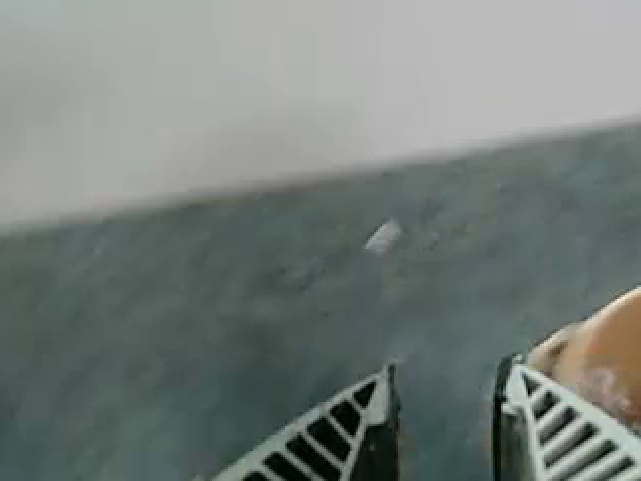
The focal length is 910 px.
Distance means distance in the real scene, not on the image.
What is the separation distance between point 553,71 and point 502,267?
0.329ft

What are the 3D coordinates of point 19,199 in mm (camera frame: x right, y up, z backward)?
(-143, 20, -465)

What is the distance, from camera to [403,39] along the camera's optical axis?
411 millimetres

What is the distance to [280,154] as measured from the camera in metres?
0.46

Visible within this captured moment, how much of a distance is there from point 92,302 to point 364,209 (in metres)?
0.14

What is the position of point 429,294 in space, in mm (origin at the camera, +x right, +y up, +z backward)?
(51, -25, -426)

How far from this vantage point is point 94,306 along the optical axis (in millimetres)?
445

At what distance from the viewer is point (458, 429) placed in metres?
0.39

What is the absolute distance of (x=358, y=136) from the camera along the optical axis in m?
0.46

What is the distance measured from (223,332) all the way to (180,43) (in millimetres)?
129

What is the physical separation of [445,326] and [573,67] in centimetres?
14.3

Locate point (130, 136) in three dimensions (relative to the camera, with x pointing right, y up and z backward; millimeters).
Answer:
(-87, 48, -439)

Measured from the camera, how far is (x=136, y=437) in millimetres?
402

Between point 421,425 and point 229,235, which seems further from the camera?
point 229,235

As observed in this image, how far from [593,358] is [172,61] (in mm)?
255

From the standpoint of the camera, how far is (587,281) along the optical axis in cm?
42.0

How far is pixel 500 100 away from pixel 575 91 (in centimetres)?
4.0

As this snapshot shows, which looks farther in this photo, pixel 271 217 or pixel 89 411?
pixel 271 217

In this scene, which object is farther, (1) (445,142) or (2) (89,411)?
(1) (445,142)

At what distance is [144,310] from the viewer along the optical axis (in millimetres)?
440

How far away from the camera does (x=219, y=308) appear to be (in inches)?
17.15
